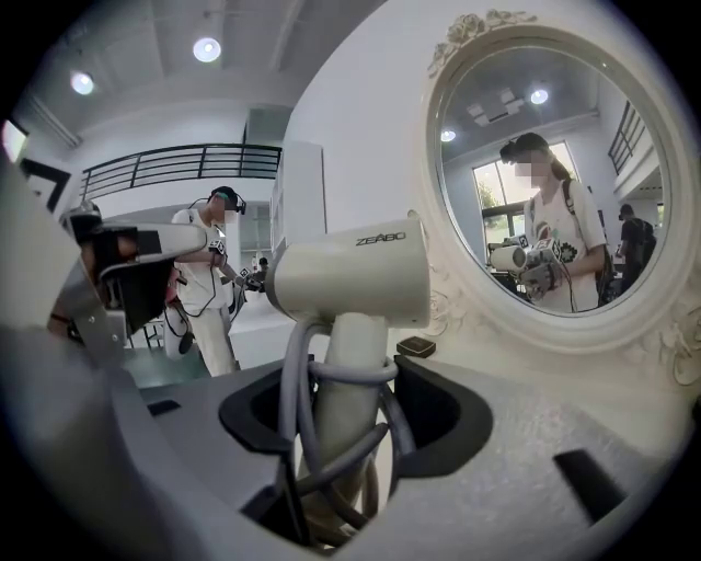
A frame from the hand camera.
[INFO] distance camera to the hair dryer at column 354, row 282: 92mm.
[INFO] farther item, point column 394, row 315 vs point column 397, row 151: Point column 397, row 151.
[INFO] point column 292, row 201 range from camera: 884mm.
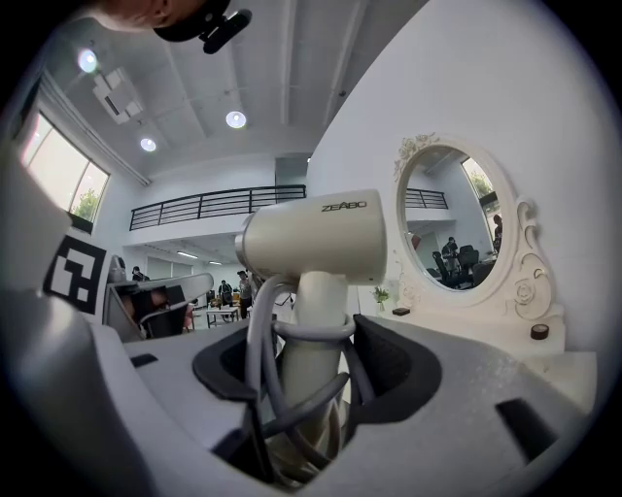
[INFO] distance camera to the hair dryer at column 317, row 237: 93mm.
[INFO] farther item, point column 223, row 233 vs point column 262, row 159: Point column 262, row 159.
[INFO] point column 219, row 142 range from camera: 3894mm.
